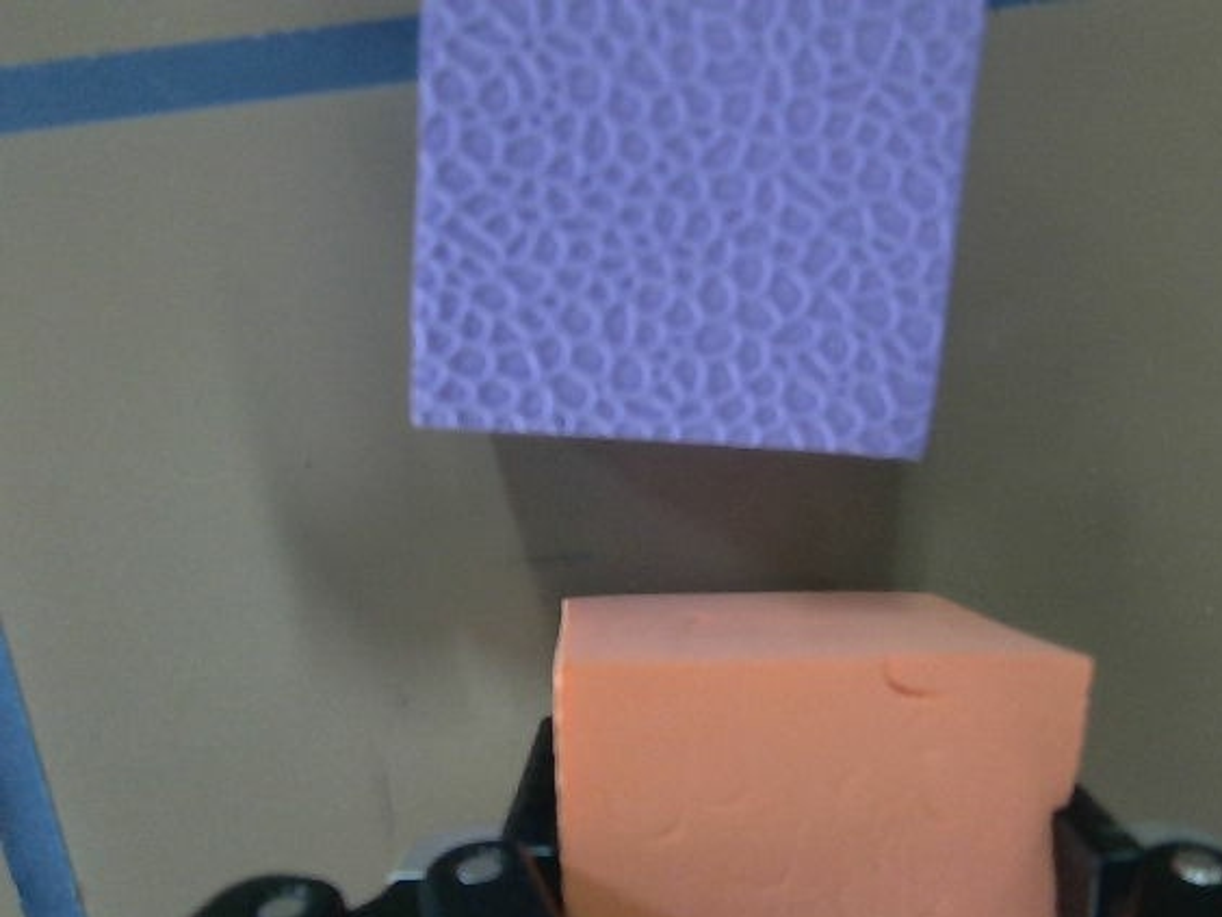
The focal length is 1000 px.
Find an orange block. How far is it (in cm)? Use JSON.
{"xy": [811, 781], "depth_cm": 11.7}
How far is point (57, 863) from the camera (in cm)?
16.9
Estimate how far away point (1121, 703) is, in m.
0.19
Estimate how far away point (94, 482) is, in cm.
16.3
